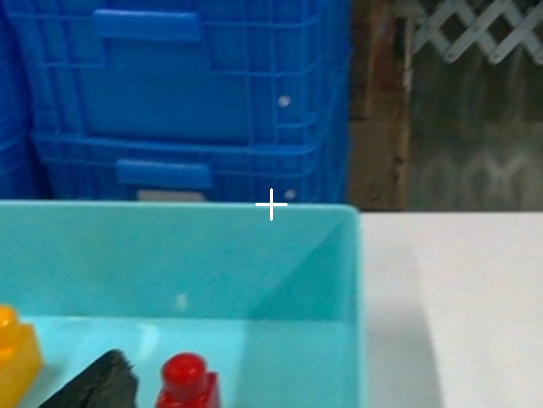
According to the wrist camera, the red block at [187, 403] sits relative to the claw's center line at 20.9cm down.
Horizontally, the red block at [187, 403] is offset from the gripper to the left.
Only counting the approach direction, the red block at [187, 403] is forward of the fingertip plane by 19.1cm.
